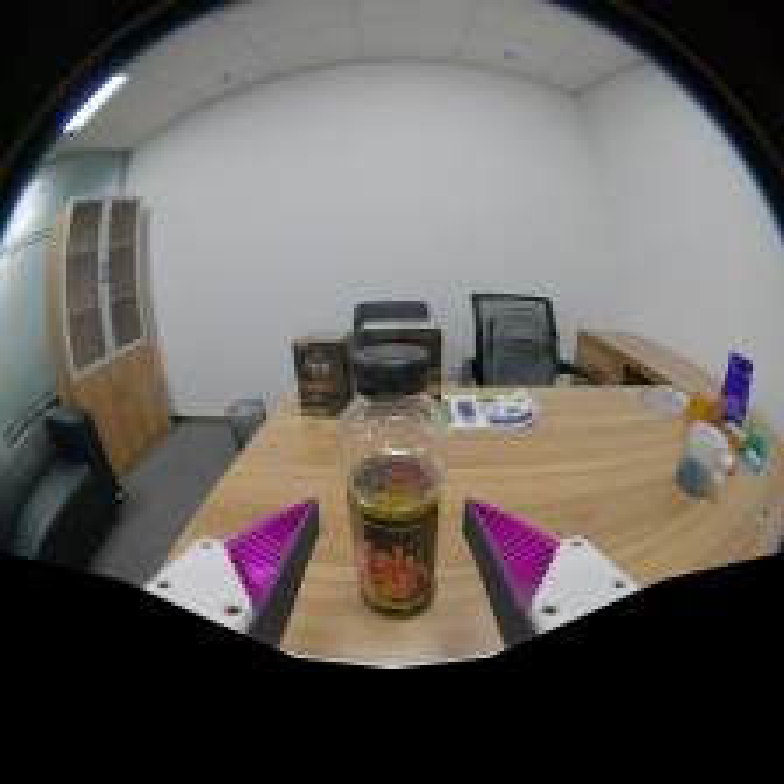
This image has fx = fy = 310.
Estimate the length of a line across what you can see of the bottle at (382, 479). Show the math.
True size ~ 5.8 cm
Edge pixels: (344, 479), (442, 479)
Size in the image = 442 - 344 = 98 px
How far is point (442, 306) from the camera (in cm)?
167.4
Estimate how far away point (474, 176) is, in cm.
137.9
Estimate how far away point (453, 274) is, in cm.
160.5
